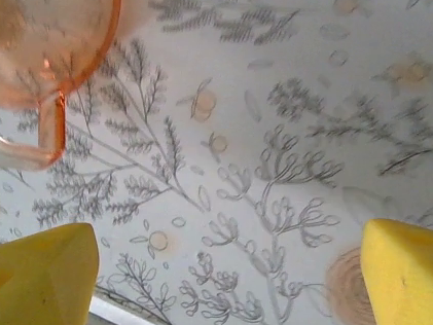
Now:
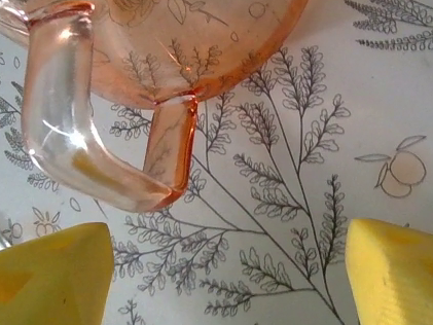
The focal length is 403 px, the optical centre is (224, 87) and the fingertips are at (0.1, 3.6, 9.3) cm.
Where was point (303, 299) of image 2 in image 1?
[167, 196]
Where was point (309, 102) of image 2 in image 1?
[142, 74]
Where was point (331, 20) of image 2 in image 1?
[143, 17]
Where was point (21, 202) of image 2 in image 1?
out of view
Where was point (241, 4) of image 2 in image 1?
[82, 18]
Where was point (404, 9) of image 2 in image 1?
[184, 1]
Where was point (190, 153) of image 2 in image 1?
[64, 129]
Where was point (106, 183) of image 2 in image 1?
[12, 158]
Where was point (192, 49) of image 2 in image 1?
[59, 57]
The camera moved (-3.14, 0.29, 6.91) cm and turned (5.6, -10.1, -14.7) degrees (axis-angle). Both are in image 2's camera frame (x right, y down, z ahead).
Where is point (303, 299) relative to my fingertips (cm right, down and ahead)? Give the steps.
Same point in image 1: (167, 196)
Lens distortion: small
Corrected for the turn = (167, 196) rotated by (-5.6, 10.1, 14.7) degrees = (206, 228)
Disparity in x = 206 - 303 = -97 px
Pixels from centre = 206 - 224 = -18 px
Depth = (focal length * move right - pixels from centre * move ahead) / disparity = (403 * (-3.14) - (-18) * 6.91) / (-97) = (-1265.42 - (-124.38)) / (-97) = -1141.04 / (-97) = 11.8 cm
Right of the camera = (x - centre x) * depth / focal length = (303 - 224) * 11.8 / 403 = 2.3 cm
Down from the camera = (y - centre y) * depth / focal length = (299 - 87) * 11.8 / 403 = 6.2 cm
From the fingertips = (right, down, depth) - fingertips = (2.3, 6.2, 11.8) - (0.1, 3.6, 9.3) = (2.2, 2.6, 2.5) cm
Would the fingertips close on that exact spot? no
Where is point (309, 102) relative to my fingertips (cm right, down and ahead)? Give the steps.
Same point in image 1: (142, 74)
Lens distortion: small
Corrected for the turn = (142, 74) rotated by (-5.6, 10.1, 14.7) degrees = (214, 102)
Disparity in x = 214 - 309 = -95 px
Pixels from centre = 214 - 224 = -10 px
Depth = (focal length * move right - pixels from centre * move ahead) / disparity = (403 * (-3.14) - (-10) * 6.91) / (-95) = (-1265.42 - (-69.1)) / (-95) = -1196.32 / (-95) = 12.6 cm
Right of the camera = (x - centre x) * depth / focal length = (309 - 224) * 12.6 / 403 = 2.7 cm
Down from the camera = (y - centre y) * depth / focal length = (102 - 87) * 12.6 / 403 = 0.5 cm
From the fingertips = (right, down, depth) - fingertips = (2.7, 0.5, 12.6) - (0.1, 3.6, 9.3) = (2.6, -3.1, 3.3) cm
Would the fingertips close on that exact spot? no
